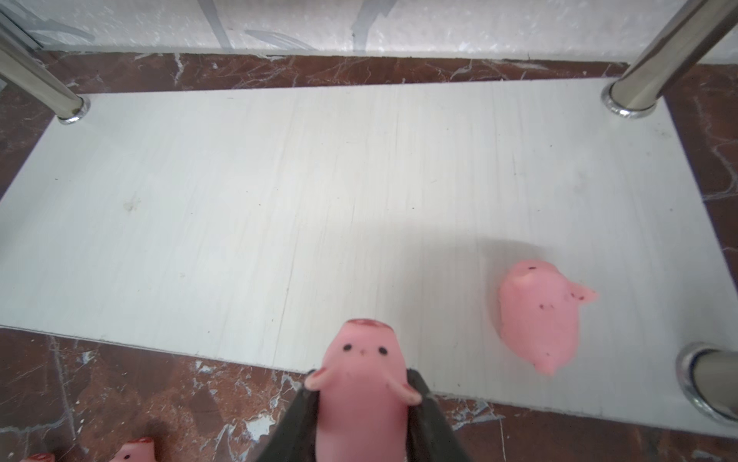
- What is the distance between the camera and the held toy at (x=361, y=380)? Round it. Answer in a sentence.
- Measured from the camera, the held toy at (x=361, y=380) is 8 centimetres away.
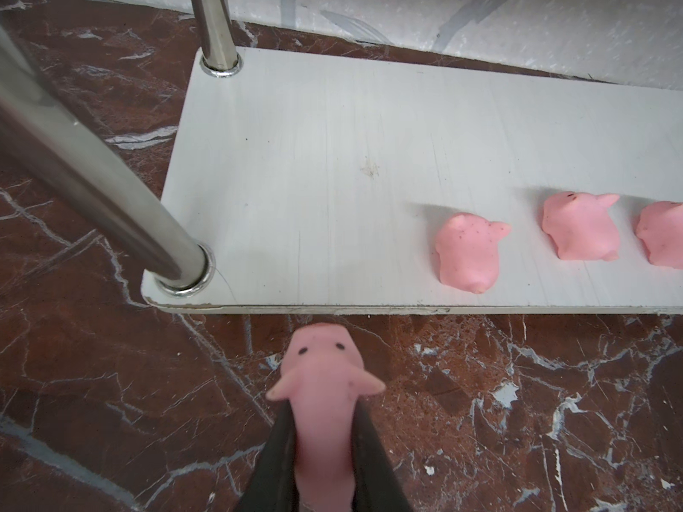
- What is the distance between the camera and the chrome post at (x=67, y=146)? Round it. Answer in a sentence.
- Measured from the camera, the chrome post at (x=67, y=146) is 7 centimetres away.
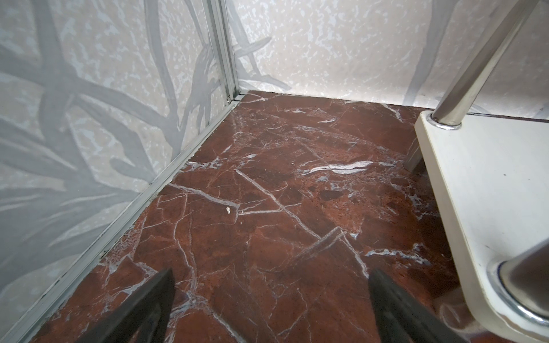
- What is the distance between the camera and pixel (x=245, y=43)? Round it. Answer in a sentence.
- Measured from the camera, pixel (x=245, y=43) is 42 centimetres away.
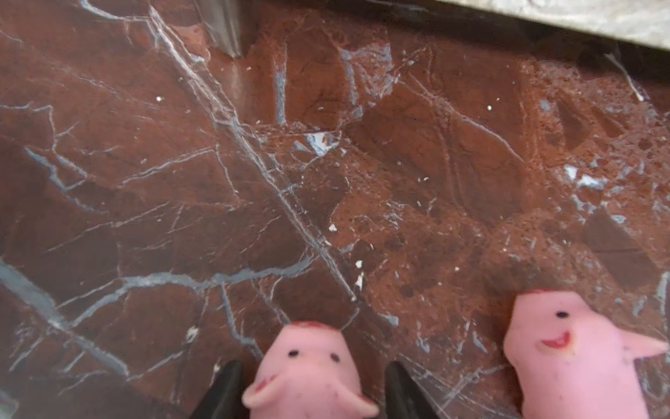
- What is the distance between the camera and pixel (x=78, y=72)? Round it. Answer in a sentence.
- Measured from the camera, pixel (x=78, y=72) is 12 centimetres away.
